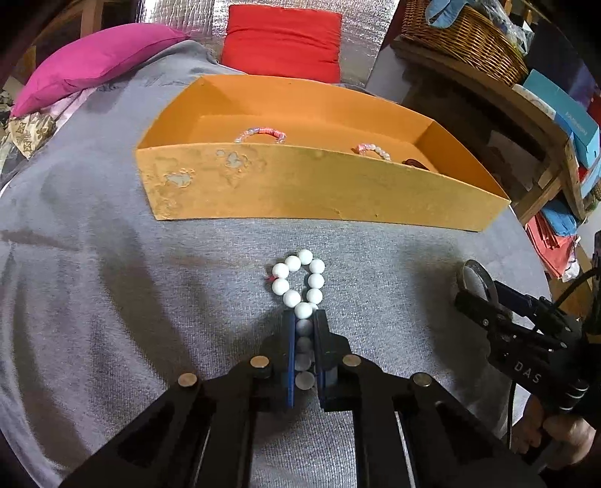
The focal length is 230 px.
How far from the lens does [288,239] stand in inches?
6.25

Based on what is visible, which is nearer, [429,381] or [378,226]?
[429,381]

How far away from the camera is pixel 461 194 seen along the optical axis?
16.5 cm

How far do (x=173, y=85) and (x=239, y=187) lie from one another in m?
0.40

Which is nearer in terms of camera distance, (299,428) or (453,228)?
(299,428)

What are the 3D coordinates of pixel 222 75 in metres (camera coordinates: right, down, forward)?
(-0.095, -0.225, 0.206)

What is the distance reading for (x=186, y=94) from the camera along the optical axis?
0.17 meters

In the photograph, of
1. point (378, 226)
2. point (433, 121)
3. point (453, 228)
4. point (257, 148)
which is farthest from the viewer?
point (433, 121)

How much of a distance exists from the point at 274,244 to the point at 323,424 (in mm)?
116

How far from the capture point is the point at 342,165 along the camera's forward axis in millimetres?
133

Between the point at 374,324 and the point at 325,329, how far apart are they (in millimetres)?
49

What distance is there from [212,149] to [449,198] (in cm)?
19.0

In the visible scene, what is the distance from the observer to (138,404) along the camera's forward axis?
0.08 meters

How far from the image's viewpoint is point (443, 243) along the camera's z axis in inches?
7.66

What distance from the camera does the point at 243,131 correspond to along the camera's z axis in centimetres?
23.5

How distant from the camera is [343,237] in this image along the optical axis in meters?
0.17

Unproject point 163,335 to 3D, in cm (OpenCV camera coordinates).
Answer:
(-7.6, 4.3, 10.7)

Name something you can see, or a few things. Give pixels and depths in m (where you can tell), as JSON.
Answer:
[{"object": "grey cloth", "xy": [113, 300], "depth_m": 0.108}, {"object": "wicker basket", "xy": [470, 41]}, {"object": "pink cushion", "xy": [94, 64]}, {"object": "orange box", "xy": [301, 188], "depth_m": 0.145}, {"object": "red cushion", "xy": [282, 38]}]
